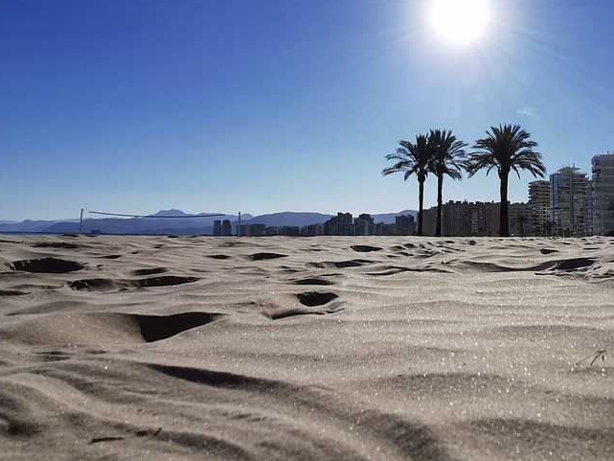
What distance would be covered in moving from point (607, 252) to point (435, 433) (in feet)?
11.7

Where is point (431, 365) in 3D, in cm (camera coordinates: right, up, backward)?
(30, -31, -138)

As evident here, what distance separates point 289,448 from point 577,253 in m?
3.88

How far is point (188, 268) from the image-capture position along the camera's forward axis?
12.6ft

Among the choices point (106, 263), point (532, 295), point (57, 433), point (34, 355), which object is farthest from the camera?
point (106, 263)

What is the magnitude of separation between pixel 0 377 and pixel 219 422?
639mm

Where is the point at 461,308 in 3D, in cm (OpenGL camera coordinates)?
(57, -28, -208)

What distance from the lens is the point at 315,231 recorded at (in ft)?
121

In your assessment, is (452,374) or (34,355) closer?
(452,374)

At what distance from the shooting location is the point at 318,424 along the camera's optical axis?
1148 millimetres

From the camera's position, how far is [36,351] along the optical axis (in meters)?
1.82

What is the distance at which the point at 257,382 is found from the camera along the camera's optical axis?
1.41 metres

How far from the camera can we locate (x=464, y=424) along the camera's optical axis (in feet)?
3.50

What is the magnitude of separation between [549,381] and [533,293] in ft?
3.94

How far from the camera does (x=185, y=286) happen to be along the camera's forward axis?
3.03m

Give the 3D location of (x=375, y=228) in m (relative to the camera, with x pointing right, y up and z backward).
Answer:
(4.57, 0.22, -37.30)

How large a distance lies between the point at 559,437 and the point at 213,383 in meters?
0.79

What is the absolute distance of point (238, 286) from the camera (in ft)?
9.73

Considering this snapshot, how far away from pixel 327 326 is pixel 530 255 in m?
3.09

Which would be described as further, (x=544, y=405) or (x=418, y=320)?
(x=418, y=320)

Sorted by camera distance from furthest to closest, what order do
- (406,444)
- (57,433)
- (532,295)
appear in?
(532,295)
(57,433)
(406,444)

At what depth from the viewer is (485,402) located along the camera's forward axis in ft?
3.76
